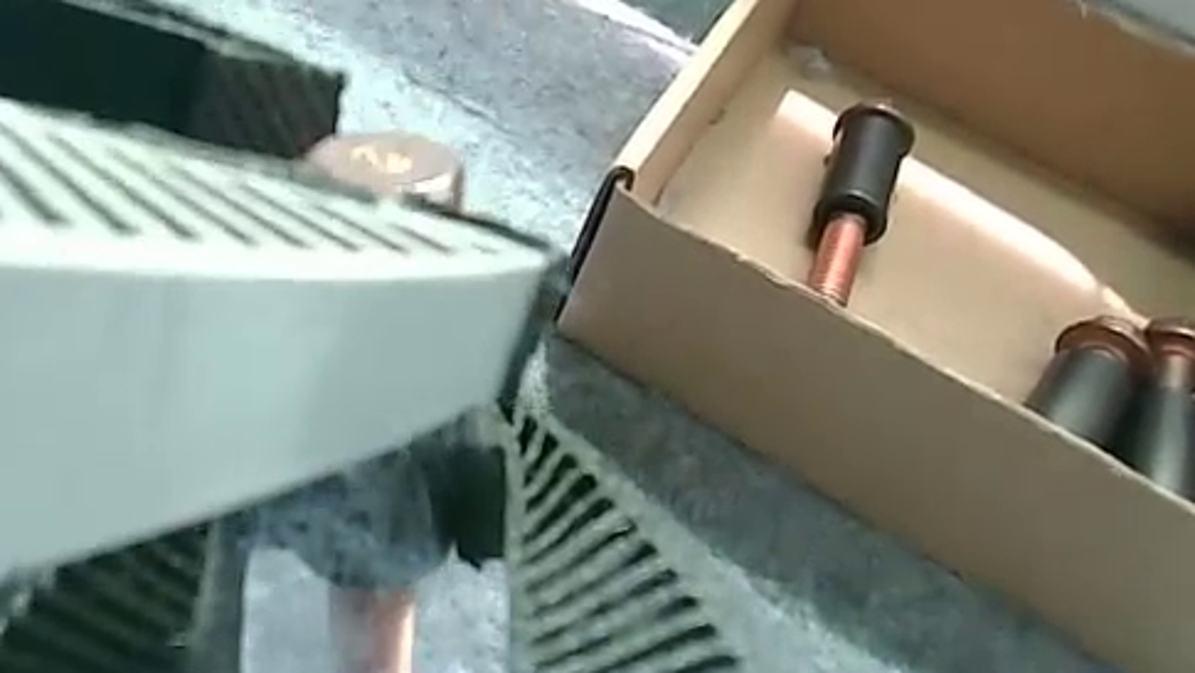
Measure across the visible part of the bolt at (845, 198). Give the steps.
True size ≈ 1.6 cm
Edge pixels: (822, 191), (887, 212)
Apparent size = √((887 − 822)² + (212 − 191)²) = 68 px
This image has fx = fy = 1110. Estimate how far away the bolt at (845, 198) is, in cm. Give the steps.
Distance from the camera = focal length × true size / apparent size = 1110 × 1.6 / 68 = 26.1 cm
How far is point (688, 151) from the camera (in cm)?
29.6
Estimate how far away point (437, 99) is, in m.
0.30
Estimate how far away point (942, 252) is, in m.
0.29
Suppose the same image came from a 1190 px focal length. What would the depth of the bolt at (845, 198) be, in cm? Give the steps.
Distance from the camera = focal length × true size / apparent size = 1190 × 1.6 / 68 = 28.0 cm
